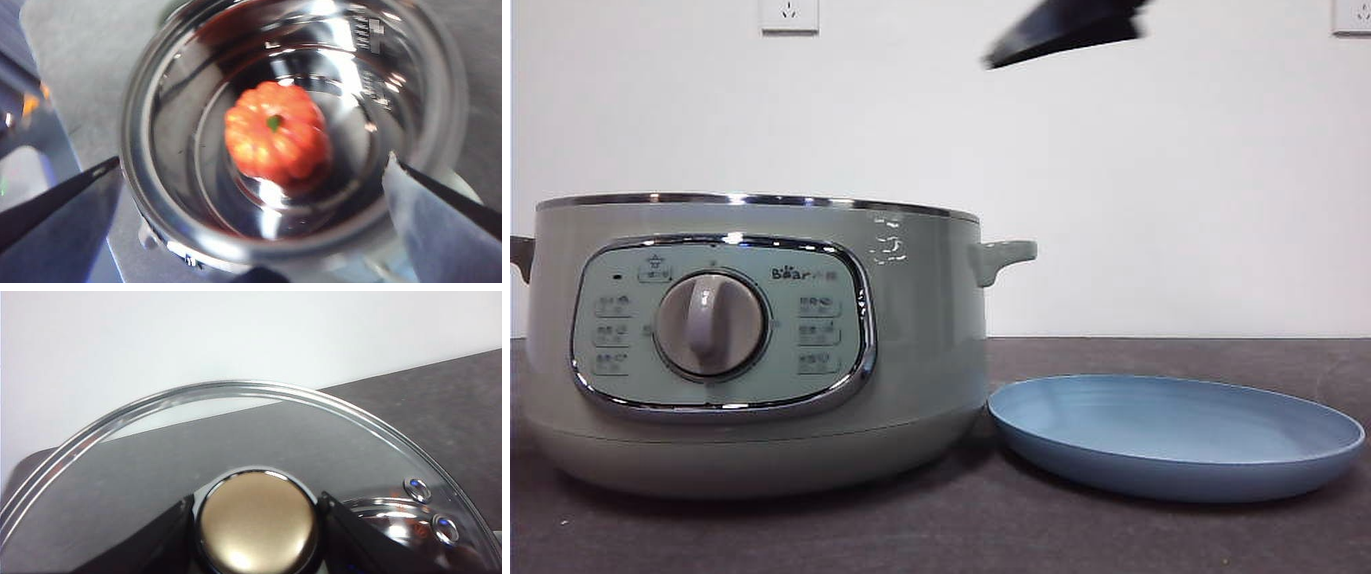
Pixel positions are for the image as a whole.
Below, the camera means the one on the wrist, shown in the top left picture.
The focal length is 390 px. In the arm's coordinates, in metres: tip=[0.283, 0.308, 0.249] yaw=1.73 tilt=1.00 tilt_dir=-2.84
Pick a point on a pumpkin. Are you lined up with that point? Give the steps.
Pumpkin: at (276, 129)
Where the gripper would land, going straight down: (293, 243)
Gap right in the image ~ -0.011 m
Gap up in the image ~ 0.085 m
Image right, in the arm's axes = (cos(yaw), sin(yaw)) = (cos(1.73), sin(1.73)) = (-0.159, 0.987)
Image up, in the arm's axes = (-sin(yaw), cos(yaw)) = (-0.987, -0.159)
Move = gap right * image right + gap up * image up = -0.011 * (-0.159, 0.987) + 0.085 * (-0.987, -0.159) = (-0.082, -0.024) m
Target = tip + move = (0.283, 0.308) + (-0.082, -0.024) = (0.201, 0.284) m
Distance to move = sqrt((-0.082)**2 + (-0.024)**2) = 0.085 m
Lined up (within 0.02 m)? 0.085 >= 0.02, so no
